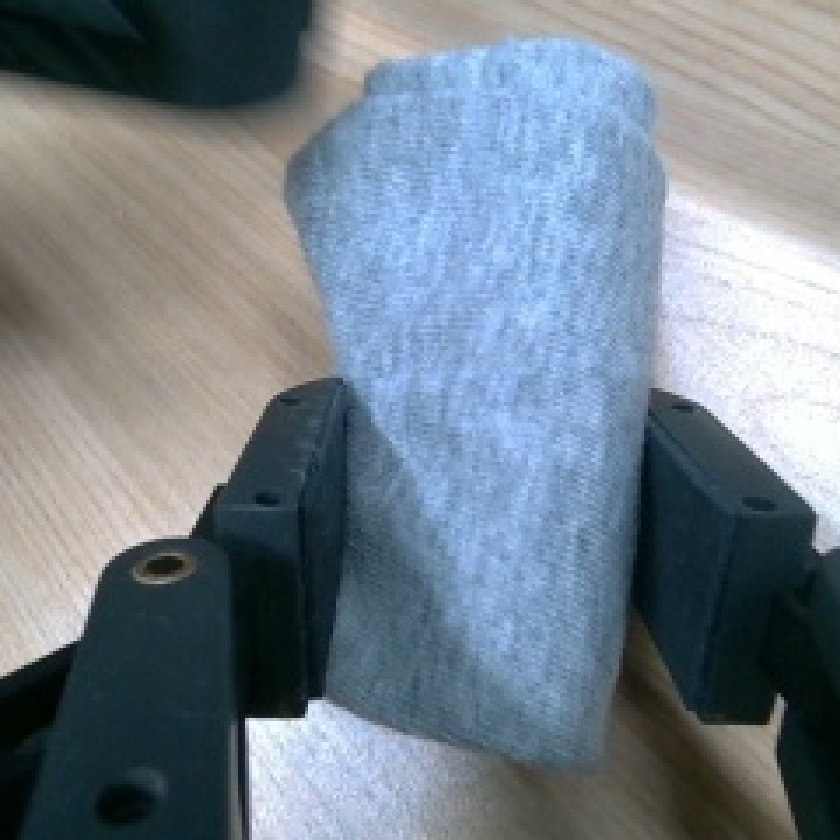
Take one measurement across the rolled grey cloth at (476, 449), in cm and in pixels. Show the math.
Actual size ≈ 7.7 cm
Opposite edges: (476, 50), (476, 747)
Size in the image = 747 - 50 = 697 px
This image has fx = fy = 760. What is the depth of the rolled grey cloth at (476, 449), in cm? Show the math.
Depth = focal length * actual size / size in the image = 760 * 7.7 / 697 = 8.4 cm
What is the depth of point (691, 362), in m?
0.116
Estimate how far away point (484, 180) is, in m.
0.087
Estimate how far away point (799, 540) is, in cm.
6.7
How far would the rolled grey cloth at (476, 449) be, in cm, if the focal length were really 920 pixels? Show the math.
Depth = focal length * actual size / size in the image = 920 * 7.7 / 697 = 10.2 cm
